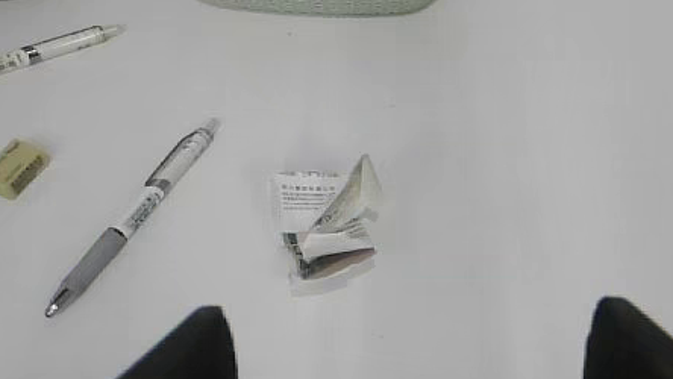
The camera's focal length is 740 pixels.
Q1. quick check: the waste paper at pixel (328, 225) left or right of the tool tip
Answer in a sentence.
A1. I'd say left.

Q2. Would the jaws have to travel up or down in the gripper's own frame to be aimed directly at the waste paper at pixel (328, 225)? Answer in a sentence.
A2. Move the gripper down.

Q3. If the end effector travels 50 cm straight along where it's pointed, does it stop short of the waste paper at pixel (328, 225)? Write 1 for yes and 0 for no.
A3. 0

